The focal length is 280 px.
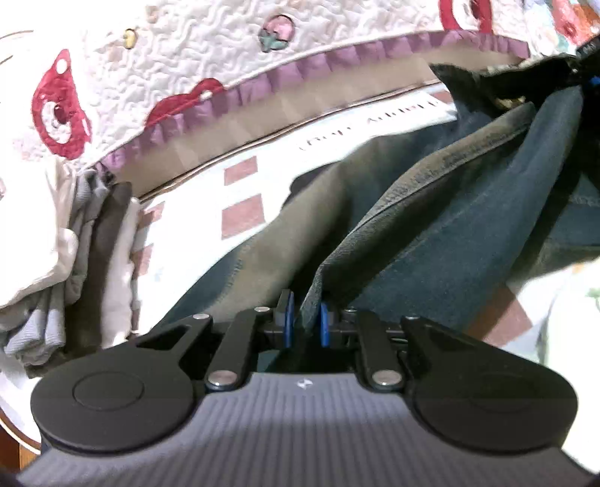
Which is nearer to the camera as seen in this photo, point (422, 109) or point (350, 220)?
point (350, 220)

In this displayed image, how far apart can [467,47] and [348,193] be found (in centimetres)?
54.9

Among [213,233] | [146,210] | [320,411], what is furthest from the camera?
[146,210]

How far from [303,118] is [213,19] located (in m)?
0.283

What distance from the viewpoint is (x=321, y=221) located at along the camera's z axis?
0.825 ft

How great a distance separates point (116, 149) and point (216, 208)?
0.277 meters

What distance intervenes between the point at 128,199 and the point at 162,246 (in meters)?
0.125

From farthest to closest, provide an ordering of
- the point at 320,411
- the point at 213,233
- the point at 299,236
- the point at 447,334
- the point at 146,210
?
the point at 146,210, the point at 213,233, the point at 299,236, the point at 447,334, the point at 320,411

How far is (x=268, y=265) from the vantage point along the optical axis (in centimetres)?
24.4

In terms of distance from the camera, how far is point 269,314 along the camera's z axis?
106 mm

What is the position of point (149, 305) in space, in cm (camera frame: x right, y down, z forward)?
(-21.3, 10.1, 34.0)

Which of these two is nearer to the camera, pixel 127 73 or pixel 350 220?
pixel 350 220

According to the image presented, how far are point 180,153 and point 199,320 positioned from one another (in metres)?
0.561

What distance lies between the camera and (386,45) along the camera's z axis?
45.8 cm

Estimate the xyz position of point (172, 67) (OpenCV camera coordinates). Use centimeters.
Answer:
(-25.1, -31.8, 43.1)

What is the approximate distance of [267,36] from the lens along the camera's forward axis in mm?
428

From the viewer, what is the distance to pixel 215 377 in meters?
0.060

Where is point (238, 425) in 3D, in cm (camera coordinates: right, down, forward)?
(-1.3, 3.9, 4.5)

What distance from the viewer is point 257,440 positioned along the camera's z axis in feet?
0.136

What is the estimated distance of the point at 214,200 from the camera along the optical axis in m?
0.457

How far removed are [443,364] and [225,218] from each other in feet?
1.276

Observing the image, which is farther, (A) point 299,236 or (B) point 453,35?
(B) point 453,35

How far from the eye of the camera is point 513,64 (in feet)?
1.576
